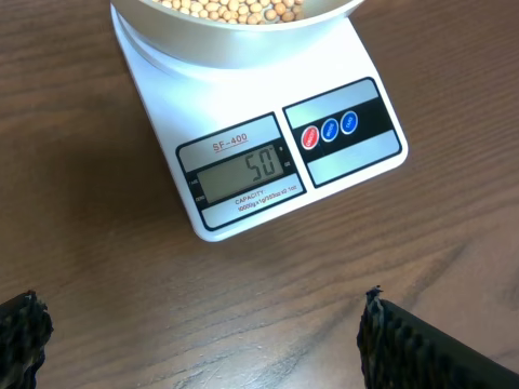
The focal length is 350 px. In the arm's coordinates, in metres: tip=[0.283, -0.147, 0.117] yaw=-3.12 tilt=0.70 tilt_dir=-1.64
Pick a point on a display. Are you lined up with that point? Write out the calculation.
Display: at (253, 168)
Where the gripper would land if lowered straight down: (190, 297)
Offset right in the image ≈ 0.037 m
Offset up in the image ≈ 0.078 m
Image right, in the arm's axes = (cos(yaw), sin(yaw)) = (cos(-3.12), sin(-3.12)) = (-1.000, -0.022)
Image up, in the arm's axes = (-sin(yaw), cos(yaw)) = (0.022, -1.000)
Move = offset right · image right + offset up · image up = 0.037 · (-1.000, -0.022) + 0.078 · (0.022, -1.000) = (-0.035, -0.079) m
Target = tip + move = (0.283, -0.147) + (-0.035, -0.079) = (0.248, -0.226) m
Distance to move = √((-0.035)² + (-0.079)²) = 0.086 m
Lined up (within 0.02 m)? 0.086 ≥ 0.02, so no
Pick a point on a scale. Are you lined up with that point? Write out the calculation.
Scale: at (280, 133)
Where the gripper would land if lowered straight down: (190, 297)
Offset right in the image ≈ 0.054 m
Offset up in the image ≈ 0.101 m
Image right, in the arm's axes = (cos(yaw), sin(yaw)) = (cos(-3.12), sin(-3.12)) = (-1.000, -0.022)
Image up, in the arm's axes = (-sin(yaw), cos(yaw)) = (0.022, -1.000)
Move = offset right · image right + offset up · image up = 0.054 · (-1.000, -0.022) + 0.101 · (0.022, -1.000) = (-0.052, -0.102) m
Target = tip + move = (0.283, -0.147) + (-0.052, -0.102) = (0.231, -0.249) m
Distance to move = √((-0.052)² + (-0.102)²) = 0.114 m
Lined up (within 0.02 m)? 0.114 ≥ 0.02, so no
